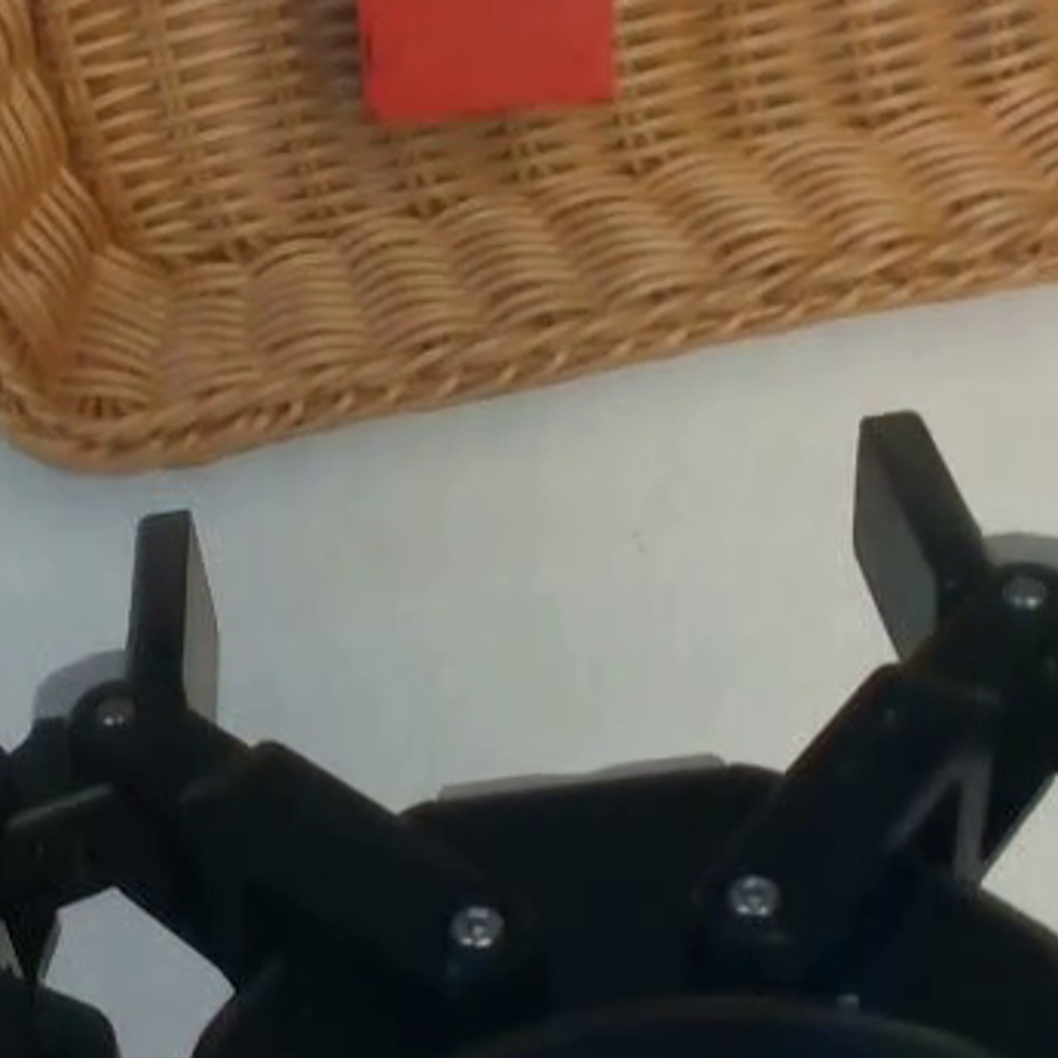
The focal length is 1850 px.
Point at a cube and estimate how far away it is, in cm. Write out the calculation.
Location: (481, 50)
Endpoints: (365, 62), (616, 62)
Apparent size = 616 − 365 = 251 px
True size ≈ 4.9 cm
Distance = focal length × true size ÷ apparent size = 1850 × 4.9 ÷ 251 = 36.1 cm
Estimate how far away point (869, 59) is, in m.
0.417
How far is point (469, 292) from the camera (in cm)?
41.3
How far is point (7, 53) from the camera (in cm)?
41.0
